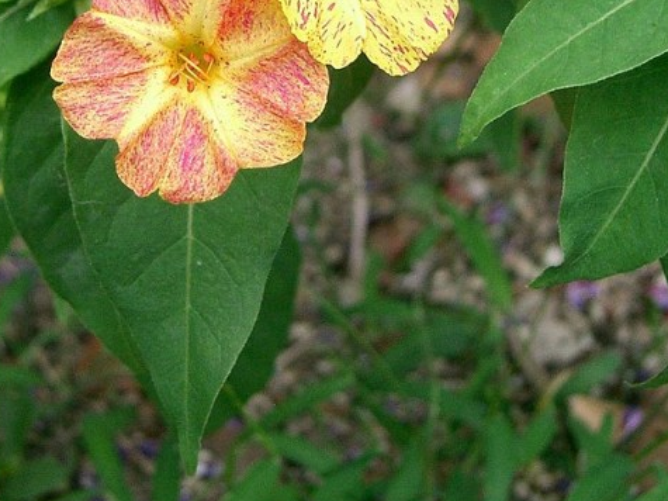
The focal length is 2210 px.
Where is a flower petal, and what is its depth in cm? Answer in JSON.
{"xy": [176, 156], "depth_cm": 21.9}
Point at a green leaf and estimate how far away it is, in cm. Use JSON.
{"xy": [180, 272], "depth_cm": 23.1}
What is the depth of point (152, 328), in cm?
22.9
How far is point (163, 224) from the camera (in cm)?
23.3
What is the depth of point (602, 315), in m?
0.342
